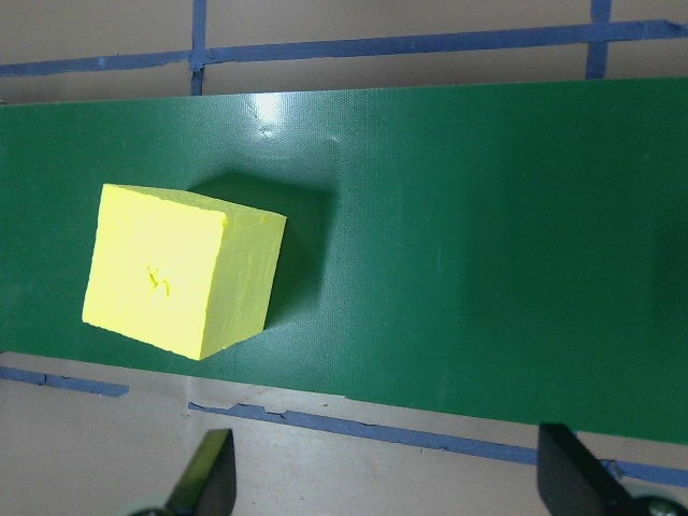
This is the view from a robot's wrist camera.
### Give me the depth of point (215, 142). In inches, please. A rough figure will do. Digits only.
10

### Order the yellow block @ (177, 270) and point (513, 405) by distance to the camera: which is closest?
yellow block @ (177, 270)

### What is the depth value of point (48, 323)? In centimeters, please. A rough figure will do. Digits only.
30

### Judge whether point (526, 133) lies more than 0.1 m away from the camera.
yes

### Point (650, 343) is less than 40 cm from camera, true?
yes

